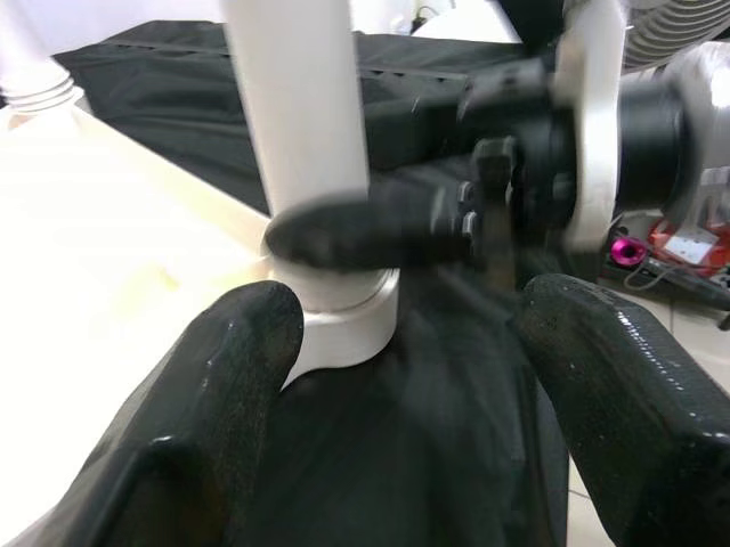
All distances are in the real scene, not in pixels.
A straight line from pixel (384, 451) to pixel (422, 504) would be 25 mm long.
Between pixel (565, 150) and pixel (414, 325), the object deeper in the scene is pixel (414, 325).
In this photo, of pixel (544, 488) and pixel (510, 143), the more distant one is pixel (544, 488).
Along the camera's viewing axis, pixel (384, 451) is 192 mm out.
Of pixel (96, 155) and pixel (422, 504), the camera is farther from pixel (96, 155).
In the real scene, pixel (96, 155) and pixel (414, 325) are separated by 277 mm, point to point.
